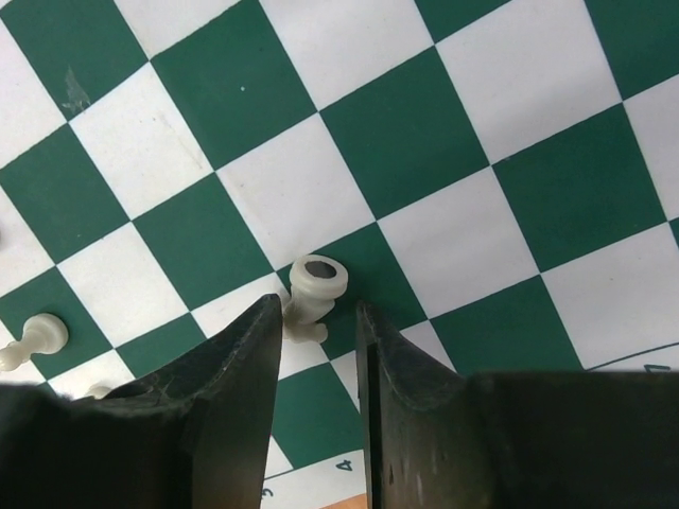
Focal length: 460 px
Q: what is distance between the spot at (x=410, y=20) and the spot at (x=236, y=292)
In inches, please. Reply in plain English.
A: Somewhere around 3.9 inches.
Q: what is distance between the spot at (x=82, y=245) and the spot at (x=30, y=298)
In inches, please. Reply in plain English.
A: Somewhere around 1.3 inches.
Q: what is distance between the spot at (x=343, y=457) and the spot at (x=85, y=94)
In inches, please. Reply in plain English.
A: Somewhere around 6.0 inches.
